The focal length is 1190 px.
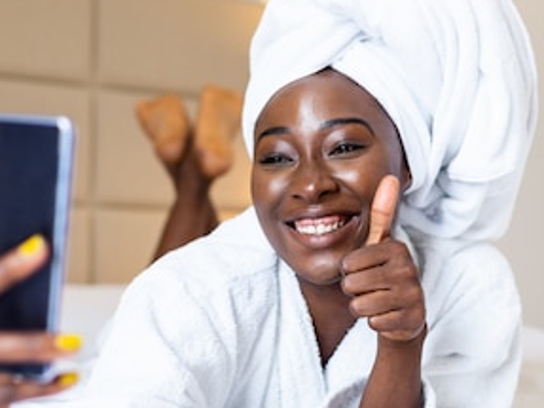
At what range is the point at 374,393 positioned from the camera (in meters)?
1.09

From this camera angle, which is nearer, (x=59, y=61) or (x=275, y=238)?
(x=275, y=238)

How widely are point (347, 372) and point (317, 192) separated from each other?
0.67ft

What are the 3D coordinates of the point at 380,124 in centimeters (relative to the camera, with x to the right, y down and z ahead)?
(10, -8, 116)

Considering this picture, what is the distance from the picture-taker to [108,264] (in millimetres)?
2839

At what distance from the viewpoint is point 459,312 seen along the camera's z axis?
126 cm

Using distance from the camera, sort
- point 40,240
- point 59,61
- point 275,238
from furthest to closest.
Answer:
point 59,61 → point 275,238 → point 40,240

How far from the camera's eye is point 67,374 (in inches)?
27.5

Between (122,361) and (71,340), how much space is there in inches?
12.2

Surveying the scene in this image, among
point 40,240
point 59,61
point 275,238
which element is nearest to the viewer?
point 40,240

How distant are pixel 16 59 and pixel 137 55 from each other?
31cm

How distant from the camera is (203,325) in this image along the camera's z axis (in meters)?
1.05

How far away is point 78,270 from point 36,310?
2157mm

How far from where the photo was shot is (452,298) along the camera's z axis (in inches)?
49.9

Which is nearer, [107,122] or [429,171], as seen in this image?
[429,171]

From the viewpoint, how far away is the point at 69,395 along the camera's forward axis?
150 cm

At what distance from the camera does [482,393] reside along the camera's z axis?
1.26 m

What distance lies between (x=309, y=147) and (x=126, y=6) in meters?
1.84

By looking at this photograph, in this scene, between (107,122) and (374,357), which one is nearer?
(374,357)

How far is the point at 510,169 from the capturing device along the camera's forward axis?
3.87 feet

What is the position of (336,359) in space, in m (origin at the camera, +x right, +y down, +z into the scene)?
(0.07, 0.16, 1.20)

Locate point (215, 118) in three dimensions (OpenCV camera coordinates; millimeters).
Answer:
(-112, -167, 2336)

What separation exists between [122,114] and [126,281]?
406mm
